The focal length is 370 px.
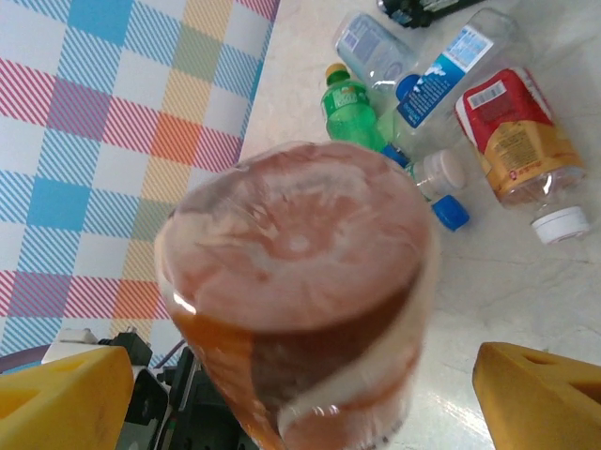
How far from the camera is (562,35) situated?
300mm

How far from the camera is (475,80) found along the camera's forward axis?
31.2cm

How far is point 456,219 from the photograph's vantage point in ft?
1.053

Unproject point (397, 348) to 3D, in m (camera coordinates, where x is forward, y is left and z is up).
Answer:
(0.065, -0.018, -0.022)

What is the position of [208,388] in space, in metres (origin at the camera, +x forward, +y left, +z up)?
(0.199, 0.047, -0.088)

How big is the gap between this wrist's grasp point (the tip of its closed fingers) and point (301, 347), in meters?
0.038

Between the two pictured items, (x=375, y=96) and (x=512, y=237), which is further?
(x=375, y=96)

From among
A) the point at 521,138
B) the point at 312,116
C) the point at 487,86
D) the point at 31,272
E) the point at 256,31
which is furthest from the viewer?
the point at 256,31

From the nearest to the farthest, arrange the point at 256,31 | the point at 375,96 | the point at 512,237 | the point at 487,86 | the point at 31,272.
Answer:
the point at 487,86 < the point at 512,237 < the point at 375,96 < the point at 31,272 < the point at 256,31

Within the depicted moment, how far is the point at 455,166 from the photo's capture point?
32.8 cm

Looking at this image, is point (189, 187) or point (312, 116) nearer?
point (312, 116)

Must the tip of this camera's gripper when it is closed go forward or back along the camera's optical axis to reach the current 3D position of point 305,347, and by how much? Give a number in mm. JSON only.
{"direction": "back", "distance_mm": 35}

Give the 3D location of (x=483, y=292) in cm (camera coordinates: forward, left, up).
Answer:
(31.8, -16.2, -5.7)

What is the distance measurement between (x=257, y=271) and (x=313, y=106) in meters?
0.550

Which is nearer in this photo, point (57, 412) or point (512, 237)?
point (57, 412)

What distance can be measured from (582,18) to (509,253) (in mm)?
195

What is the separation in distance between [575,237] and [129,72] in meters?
0.713

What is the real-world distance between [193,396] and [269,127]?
558 millimetres

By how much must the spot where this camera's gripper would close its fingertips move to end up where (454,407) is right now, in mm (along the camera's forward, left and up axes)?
(229, -137, -124)

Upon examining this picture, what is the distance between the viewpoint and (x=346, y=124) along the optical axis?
16.56 inches

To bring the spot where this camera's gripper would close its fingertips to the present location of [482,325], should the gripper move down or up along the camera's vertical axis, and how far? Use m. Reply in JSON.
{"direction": "down", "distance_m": 0.050}

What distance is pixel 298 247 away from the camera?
6.7 centimetres

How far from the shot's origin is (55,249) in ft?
2.205

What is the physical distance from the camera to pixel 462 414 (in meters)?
0.315

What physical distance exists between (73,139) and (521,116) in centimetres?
68.0

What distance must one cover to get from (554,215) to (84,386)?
0.932 feet

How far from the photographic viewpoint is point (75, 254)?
2.268ft
